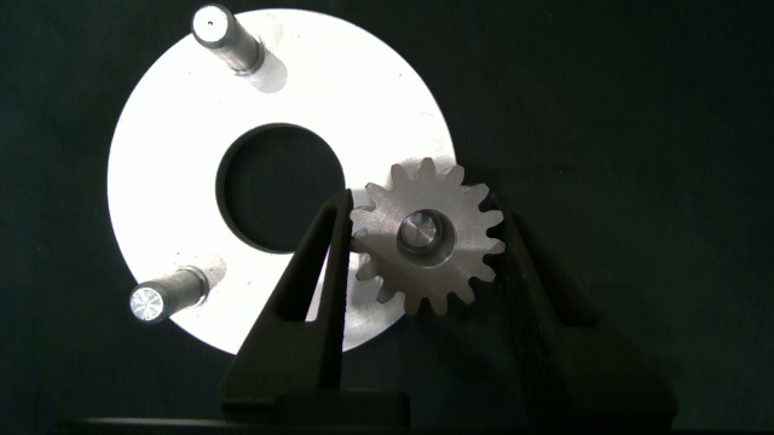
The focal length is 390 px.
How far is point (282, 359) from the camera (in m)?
0.07
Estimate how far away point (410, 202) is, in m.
0.11
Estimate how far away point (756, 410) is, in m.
0.17
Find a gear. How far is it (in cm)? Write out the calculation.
Position in the image: (428, 248)
Opposite edges: (424, 158), (430, 301)
Apparent size = √((430 - 424)² + (301 - 158)²) = 143 px
Actual size ≈ 4.0 cm
Depth = focal length · actual size / apparent size = 390 · 4.0 / 143 = 10.9 cm
